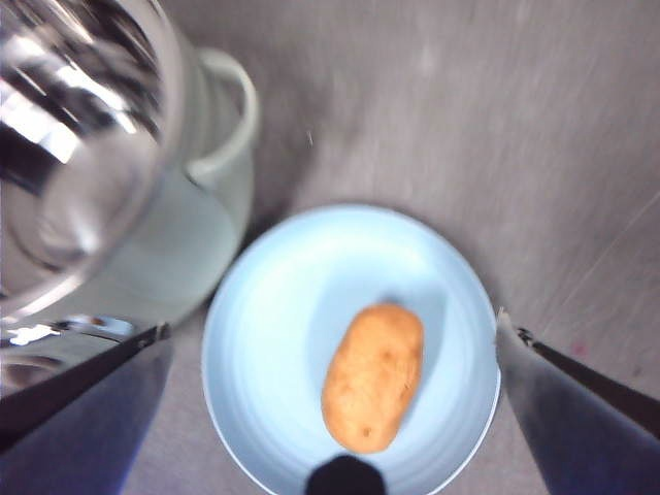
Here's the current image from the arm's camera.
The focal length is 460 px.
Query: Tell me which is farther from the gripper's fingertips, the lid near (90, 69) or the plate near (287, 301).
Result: The lid
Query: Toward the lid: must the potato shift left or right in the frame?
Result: Left
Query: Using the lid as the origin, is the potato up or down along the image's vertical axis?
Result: Down
